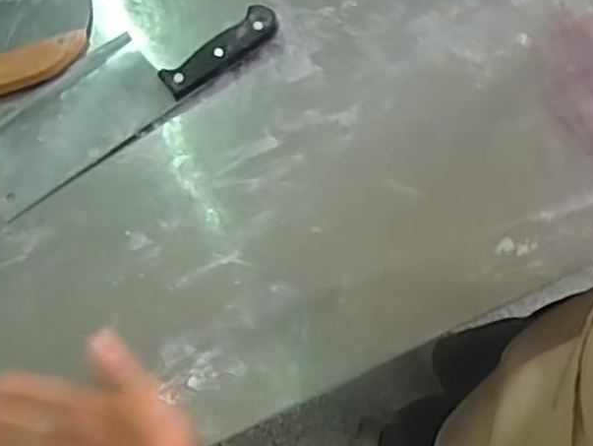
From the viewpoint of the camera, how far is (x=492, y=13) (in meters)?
0.62

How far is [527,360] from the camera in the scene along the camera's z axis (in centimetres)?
63.6

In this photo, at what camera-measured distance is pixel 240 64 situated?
0.60m

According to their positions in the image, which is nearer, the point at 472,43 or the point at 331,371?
the point at 331,371

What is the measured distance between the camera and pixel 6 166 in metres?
0.57

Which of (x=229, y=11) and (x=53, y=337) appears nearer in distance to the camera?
(x=53, y=337)

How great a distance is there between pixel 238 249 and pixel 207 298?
0.05 meters

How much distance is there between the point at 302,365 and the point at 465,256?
158 mm

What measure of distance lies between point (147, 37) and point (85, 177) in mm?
132

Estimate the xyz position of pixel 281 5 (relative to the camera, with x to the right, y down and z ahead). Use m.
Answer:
(-0.013, -0.189, 0.612)

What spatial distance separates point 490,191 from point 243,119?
0.21 m

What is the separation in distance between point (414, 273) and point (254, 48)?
229mm

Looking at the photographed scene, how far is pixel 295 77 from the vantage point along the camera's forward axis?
1.978ft

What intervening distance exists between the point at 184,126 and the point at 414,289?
0.23 m

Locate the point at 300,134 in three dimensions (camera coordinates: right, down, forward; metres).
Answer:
(0.003, -0.074, 0.587)

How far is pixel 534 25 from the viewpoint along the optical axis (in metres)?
0.62

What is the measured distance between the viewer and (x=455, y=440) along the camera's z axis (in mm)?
685

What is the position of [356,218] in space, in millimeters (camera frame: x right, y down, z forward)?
(49, -4, 581)

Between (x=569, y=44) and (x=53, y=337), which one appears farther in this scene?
(x=569, y=44)

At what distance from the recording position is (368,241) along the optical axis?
576 mm

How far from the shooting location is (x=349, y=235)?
22.71 inches
